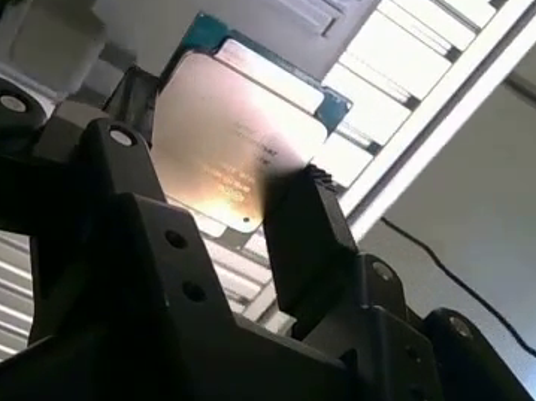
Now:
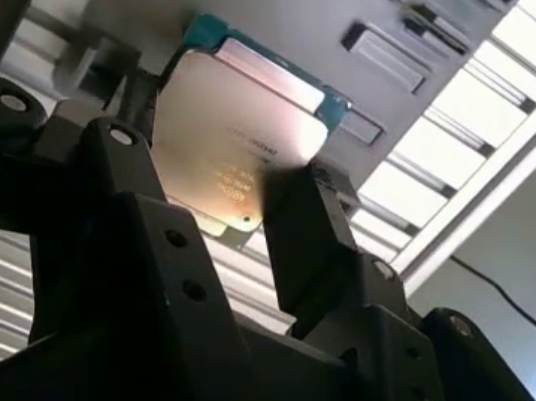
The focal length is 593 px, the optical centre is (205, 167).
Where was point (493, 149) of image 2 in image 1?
[418, 102]
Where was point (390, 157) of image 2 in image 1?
hidden
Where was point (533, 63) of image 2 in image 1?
[454, 6]
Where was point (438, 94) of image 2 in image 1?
[352, 38]
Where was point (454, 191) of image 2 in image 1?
[380, 147]
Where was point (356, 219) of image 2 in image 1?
hidden
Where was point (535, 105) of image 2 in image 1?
[459, 53]
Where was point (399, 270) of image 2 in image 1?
hidden
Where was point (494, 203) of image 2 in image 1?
[422, 160]
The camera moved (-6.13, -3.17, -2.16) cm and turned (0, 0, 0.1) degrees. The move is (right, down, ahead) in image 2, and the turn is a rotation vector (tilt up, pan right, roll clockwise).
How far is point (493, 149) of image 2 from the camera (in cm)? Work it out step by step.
In image 1: (418, 102)
Lens distortion: small
Corrected for the turn = (418, 102) rotated by (0, 0, -0.1) degrees = (418, 102)
Disparity in x = 418 - 493 = -75 px
Pixels from centre = 418 - 205 = 213 px
Depth = (focal length × move right - pixels from centre × move ahead) / disparity = (593 × (-6.13) - 213 × (-2.16)) / (-75) = (-3635.09 - (-460.08)) / (-75) = -3175.01 / (-75) = 42.3 cm
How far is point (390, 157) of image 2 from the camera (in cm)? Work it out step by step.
In image 1: hidden, so can't triangulate
Depth by eye ≈ 41.4 cm
